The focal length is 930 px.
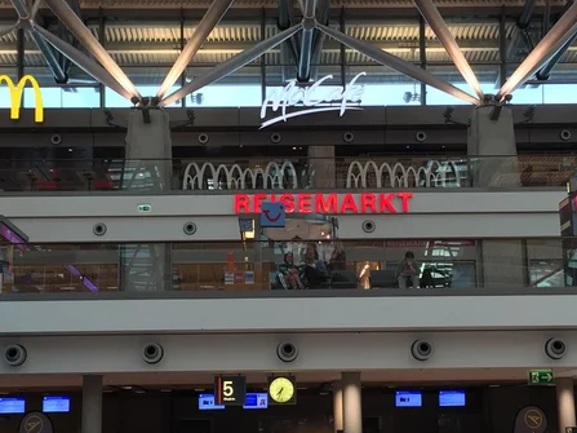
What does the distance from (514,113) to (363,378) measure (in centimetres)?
1183

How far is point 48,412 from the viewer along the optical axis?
2208 centimetres

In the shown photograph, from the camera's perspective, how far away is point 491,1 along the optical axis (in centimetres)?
2626

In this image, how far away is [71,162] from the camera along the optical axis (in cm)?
2165

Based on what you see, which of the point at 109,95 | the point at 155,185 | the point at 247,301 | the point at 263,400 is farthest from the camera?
the point at 109,95

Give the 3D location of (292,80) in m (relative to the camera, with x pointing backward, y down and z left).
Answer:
(-25.79, -3.77, -0.11)

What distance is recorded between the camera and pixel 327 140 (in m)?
26.2

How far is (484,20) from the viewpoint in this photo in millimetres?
26910

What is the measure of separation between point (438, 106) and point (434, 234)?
5468 millimetres

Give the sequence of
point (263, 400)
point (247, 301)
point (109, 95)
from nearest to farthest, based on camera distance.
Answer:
1. point (247, 301)
2. point (263, 400)
3. point (109, 95)

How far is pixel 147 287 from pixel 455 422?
39.2 ft

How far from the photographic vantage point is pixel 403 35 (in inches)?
1059

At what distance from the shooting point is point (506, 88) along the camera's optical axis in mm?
22531

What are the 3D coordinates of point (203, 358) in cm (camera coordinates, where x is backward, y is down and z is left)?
(-1397, 215, 129)

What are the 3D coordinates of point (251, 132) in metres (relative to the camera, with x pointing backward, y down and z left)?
(-26.19, -2.37, 1.06)

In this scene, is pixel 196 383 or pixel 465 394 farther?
pixel 465 394

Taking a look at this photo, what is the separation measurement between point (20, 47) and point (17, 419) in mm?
10556

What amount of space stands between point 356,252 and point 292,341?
65.5 inches

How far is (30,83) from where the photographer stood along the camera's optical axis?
26.3 meters

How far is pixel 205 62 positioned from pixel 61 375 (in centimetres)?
1430

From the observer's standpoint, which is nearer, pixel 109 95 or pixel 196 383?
pixel 196 383

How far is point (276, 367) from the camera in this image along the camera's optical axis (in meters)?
13.9
